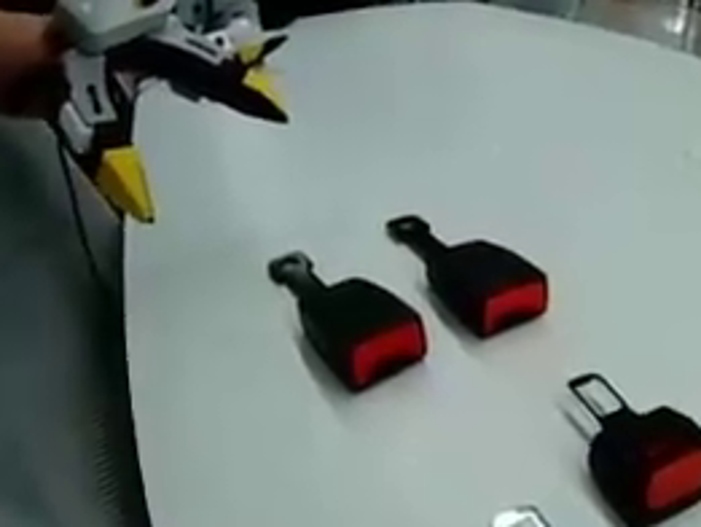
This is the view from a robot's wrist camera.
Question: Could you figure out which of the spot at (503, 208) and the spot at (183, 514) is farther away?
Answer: the spot at (503, 208)

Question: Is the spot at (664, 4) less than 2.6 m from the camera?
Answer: nope

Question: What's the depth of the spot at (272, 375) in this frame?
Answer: 0.334 m

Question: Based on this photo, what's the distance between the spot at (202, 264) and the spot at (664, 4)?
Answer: 5.093 m

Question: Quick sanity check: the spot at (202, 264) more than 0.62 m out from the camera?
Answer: nope

